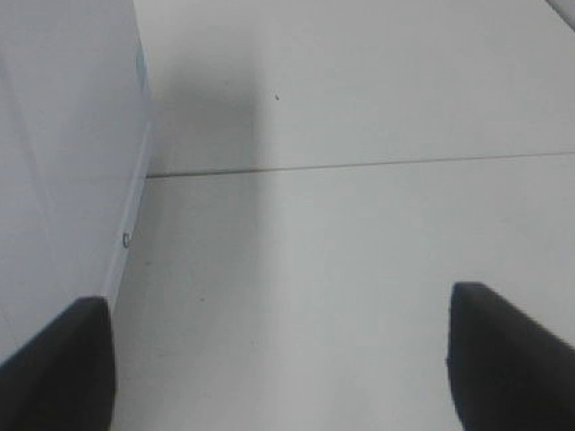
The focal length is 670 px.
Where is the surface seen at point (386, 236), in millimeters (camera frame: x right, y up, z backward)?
(58, -12, -399)

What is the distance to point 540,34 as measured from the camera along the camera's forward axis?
0.604 metres

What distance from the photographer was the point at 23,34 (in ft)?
0.737

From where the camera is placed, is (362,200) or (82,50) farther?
(362,200)

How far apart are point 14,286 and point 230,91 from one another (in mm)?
346

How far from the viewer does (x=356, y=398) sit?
31.3 cm

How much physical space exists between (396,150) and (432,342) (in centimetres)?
17.0

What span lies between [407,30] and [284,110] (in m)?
0.181

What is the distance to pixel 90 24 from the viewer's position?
306 mm

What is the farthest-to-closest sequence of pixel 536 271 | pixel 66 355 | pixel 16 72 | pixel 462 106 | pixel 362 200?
1. pixel 462 106
2. pixel 362 200
3. pixel 536 271
4. pixel 16 72
5. pixel 66 355

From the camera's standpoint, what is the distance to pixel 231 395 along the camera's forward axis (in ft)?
1.034

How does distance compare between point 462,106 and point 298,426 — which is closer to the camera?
point 298,426

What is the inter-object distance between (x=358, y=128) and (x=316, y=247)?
5.22 inches

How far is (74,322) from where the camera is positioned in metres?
0.105

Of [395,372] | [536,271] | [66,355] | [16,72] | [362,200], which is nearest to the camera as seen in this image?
[66,355]

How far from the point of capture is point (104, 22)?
33.4cm

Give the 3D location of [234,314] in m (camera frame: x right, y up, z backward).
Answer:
(-0.028, -0.051, -0.353)

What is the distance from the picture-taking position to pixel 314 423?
30.4cm

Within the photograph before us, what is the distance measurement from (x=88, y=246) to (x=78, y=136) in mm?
49

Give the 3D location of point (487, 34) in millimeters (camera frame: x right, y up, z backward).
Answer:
(183, 166, -607)

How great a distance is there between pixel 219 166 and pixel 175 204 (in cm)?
4.9

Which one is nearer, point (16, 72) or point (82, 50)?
point (16, 72)

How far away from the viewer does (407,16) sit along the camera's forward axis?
64.2 cm
